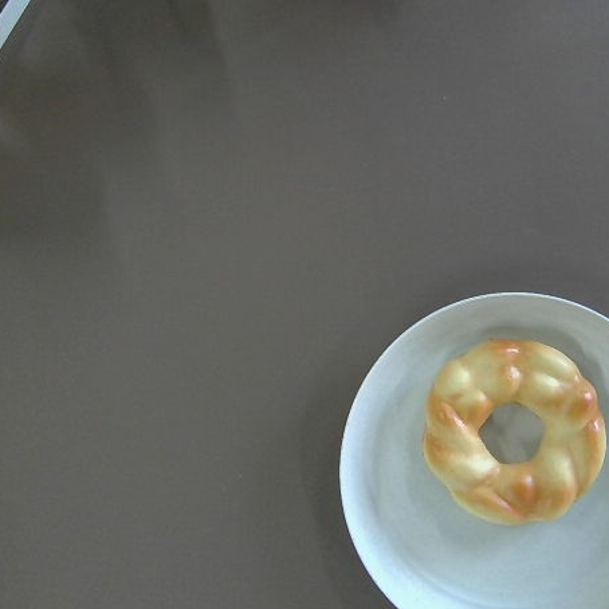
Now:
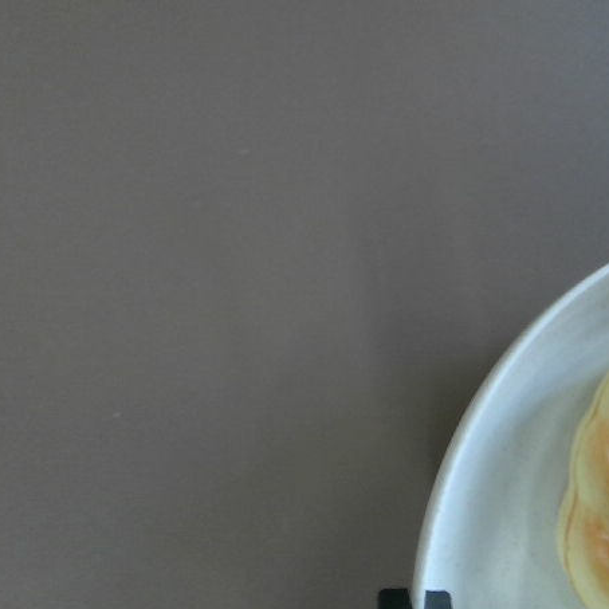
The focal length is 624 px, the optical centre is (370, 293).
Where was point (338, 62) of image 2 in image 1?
[311, 238]
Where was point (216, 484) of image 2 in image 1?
[270, 429]
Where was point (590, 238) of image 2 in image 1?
[429, 306]
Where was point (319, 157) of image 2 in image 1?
[305, 281]
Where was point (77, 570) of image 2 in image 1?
[211, 471]
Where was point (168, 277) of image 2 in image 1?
[243, 338]
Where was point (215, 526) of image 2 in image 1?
[270, 447]
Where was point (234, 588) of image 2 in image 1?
[280, 475]
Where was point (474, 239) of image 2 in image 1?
[376, 311]
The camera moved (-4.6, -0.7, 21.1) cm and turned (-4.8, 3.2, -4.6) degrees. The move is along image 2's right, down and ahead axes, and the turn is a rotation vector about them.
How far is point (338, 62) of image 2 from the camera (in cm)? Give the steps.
In image 1: (311, 238)
Lens distortion: small
Corrected for the turn = (311, 238) rotated by (4.8, -3.2, 4.6) degrees = (282, 178)
Disparity in y = 178 - 62 = 116 px
Pixels from centre = 178 - 293 = -115 px
Depth = (focal length × move down - pixels from centre × move ahead) / disparity = (624 × (-0.7) - (-115) × 21.1) / 116 = (-436.8 - (-2426.5)) / 116 = 1989.7 / 116 = 17.2 cm
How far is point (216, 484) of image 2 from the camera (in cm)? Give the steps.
In image 1: (270, 429)
Lens distortion: small
Corrected for the turn = (270, 429) rotated by (4.8, -3.2, 4.6) degrees = (227, 367)
Disparity in y = 367 - 484 = -117 px
Pixels from centre = 367 - 293 = 74 px
Depth = (focal length × move down - pixels from centre × move ahead) / disparity = (624 × (-0.7) - 74 × 21.1) / (-117) = (-436.8 - 1561.4) / (-117) = -1998.2 / (-117) = 17.1 cm
